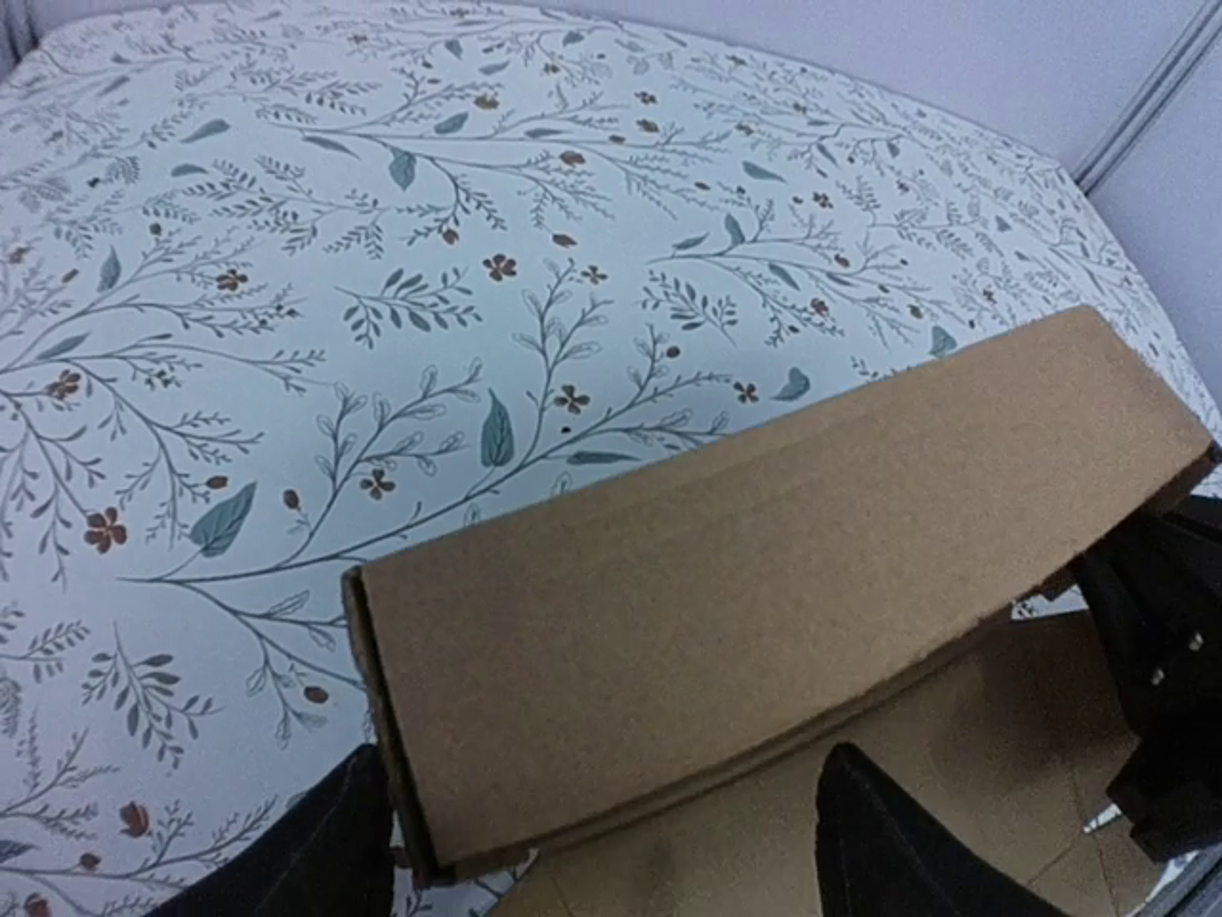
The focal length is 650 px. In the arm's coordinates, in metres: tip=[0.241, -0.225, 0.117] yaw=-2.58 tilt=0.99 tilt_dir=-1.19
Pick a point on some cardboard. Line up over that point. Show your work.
Cardboard: at (587, 658)
Spot straight below the gripper: (607, 786)
Offset right in the picture ≈ -0.006 m
Offset up in the picture ≈ 0.018 m
Picture right, in the arm's axes = (cos(yaw), sin(yaw)) = (cos(-2.58), sin(-2.58)) = (-0.846, -0.533)
Picture up, in the arm's axes = (-sin(yaw), cos(yaw)) = (0.533, -0.846)
Move = offset right × picture right + offset up × picture up = -0.006 × (-0.846, -0.533) + 0.018 × (0.533, -0.846) = (0.015, -0.012) m
Target = tip + move = (0.241, -0.225) + (0.015, -0.012) = (0.256, -0.237) m
Distance to move = √(0.015² + (-0.012)²) = 0.019 m
Lined up already (within 0.02 m)? 0.019 < 0.02, so yes
